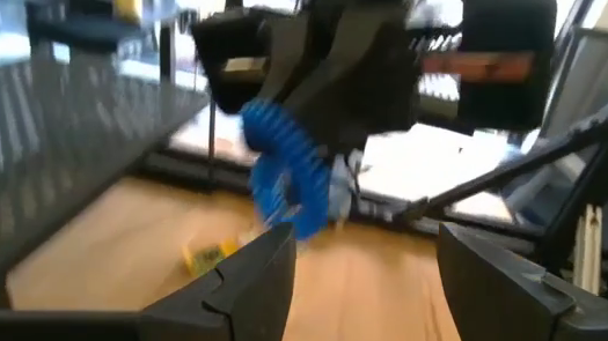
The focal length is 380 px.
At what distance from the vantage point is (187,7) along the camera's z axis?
2.030m

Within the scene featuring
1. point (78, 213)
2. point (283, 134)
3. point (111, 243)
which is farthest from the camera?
point (111, 243)

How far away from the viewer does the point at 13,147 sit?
0.984ft

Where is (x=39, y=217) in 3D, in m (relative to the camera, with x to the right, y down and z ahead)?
(-0.160, 0.029, 0.238)

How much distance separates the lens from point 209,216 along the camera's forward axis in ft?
1.650

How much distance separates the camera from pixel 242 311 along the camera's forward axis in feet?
0.210

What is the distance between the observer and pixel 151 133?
1.155ft

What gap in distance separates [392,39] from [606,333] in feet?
0.446

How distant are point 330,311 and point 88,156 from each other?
0.888 feet

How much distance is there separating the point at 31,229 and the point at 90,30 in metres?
2.275

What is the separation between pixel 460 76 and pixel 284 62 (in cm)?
8.3

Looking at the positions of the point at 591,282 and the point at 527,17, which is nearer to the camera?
the point at 527,17

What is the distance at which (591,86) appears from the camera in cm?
127.7

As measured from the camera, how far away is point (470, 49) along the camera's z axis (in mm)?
162

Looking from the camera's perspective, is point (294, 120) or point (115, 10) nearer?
point (294, 120)

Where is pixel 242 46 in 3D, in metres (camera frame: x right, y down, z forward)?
(-0.035, -0.072, 0.223)

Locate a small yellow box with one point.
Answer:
[213, 256]

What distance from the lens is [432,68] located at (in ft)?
0.556
